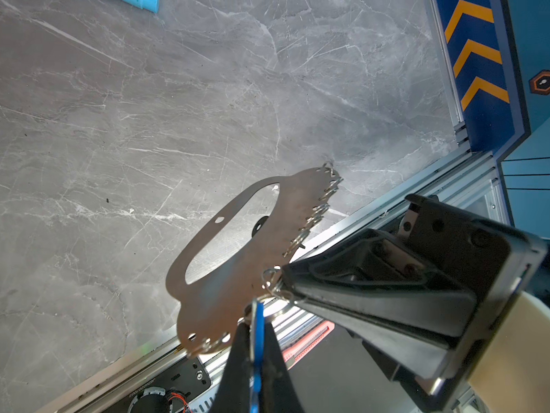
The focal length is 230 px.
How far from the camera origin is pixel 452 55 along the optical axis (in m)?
0.622

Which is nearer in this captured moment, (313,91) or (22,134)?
(22,134)

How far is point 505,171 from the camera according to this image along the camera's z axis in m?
0.640

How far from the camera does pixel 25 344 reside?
31.4cm

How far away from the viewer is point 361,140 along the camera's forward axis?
49.7cm

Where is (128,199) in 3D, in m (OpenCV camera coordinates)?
(-0.234, -0.010, 0.348)

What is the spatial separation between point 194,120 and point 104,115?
5.18 inches

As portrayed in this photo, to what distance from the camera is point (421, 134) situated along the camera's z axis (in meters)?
0.553

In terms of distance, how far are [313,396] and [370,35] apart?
706 millimetres

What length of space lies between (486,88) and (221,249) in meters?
0.711

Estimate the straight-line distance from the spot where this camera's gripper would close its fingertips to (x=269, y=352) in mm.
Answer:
20

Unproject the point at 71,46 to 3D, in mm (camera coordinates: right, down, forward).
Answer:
(-294, -215, 305)

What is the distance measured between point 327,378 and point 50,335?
1.685ft

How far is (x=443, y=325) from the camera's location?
11.1 centimetres

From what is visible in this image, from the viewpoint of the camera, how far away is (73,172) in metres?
0.318

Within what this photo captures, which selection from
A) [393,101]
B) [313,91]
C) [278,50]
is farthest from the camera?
[393,101]

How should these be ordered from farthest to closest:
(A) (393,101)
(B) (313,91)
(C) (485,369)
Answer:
(A) (393,101), (B) (313,91), (C) (485,369)

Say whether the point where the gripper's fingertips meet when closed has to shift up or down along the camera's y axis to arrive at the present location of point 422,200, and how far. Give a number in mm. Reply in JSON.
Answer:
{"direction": "up", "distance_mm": 53}

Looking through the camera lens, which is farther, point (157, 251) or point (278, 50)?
point (278, 50)

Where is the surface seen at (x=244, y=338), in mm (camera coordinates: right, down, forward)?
(-11, 43, 81)

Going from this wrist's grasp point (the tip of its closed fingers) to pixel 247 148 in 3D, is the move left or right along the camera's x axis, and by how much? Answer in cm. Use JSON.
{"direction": "left", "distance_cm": 4.2}

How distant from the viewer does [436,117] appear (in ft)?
1.851

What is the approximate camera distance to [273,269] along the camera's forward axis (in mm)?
120

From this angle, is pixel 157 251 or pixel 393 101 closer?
pixel 157 251

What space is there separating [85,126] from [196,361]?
16.26 inches

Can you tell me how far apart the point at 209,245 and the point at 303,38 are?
395mm

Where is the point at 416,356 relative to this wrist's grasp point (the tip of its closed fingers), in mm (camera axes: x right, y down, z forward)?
(75, 16, 21)
